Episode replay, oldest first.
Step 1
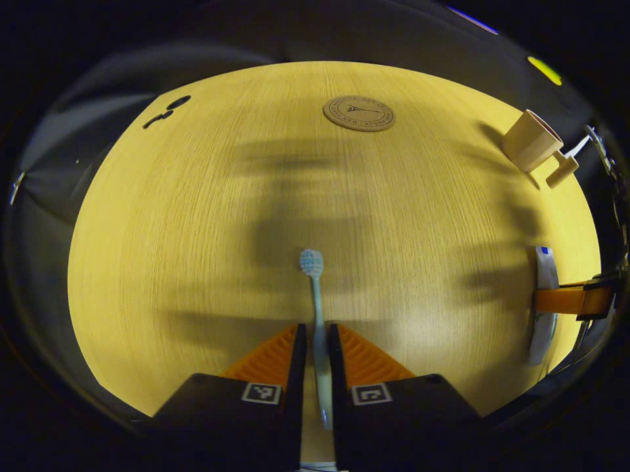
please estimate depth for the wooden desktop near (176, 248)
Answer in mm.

Approx. 162 mm

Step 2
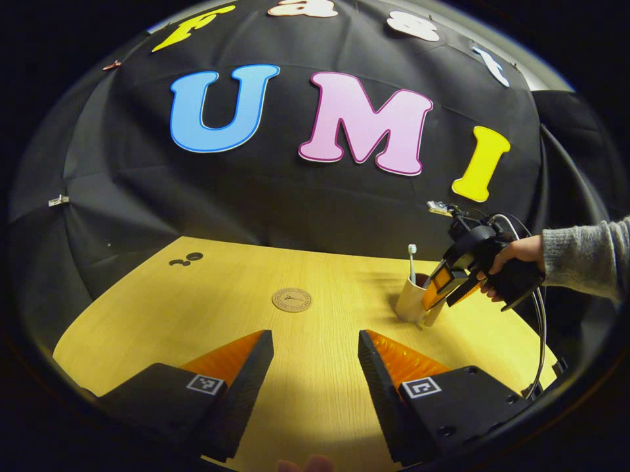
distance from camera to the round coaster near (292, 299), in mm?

Approx. 462 mm

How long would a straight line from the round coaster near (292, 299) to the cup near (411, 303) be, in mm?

Approx. 267 mm

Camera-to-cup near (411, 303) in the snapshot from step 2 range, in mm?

Approx. 396 mm

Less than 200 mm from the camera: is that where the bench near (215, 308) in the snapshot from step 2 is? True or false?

False

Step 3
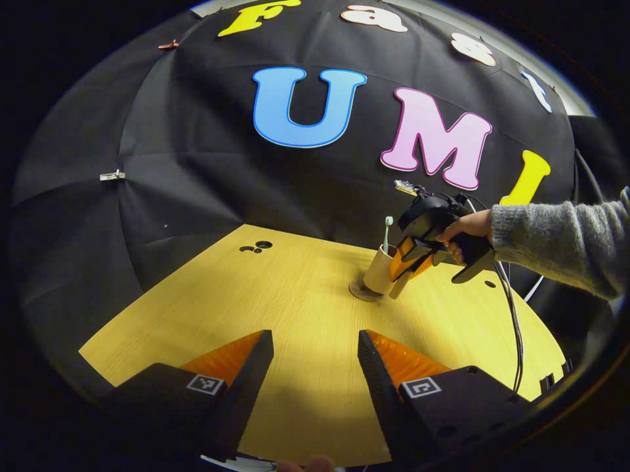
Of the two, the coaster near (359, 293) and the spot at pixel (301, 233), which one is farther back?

The spot at pixel (301, 233)

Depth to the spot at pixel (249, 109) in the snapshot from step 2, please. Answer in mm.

Approx. 434 mm

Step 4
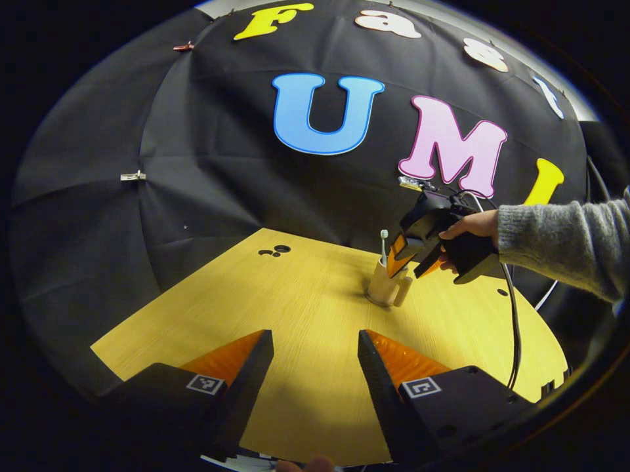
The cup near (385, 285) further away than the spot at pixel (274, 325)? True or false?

True

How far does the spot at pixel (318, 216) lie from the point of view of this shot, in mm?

Approx. 732 mm

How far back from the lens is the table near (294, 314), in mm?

Approx. 398 mm

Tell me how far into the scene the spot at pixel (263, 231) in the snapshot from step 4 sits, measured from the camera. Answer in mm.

Approx. 777 mm

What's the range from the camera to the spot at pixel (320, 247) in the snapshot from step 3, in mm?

Approx. 709 mm

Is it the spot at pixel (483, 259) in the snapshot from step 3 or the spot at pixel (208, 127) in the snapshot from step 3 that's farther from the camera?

The spot at pixel (208, 127) in the snapshot from step 3

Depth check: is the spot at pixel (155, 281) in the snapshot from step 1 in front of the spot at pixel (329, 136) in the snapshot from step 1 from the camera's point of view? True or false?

True

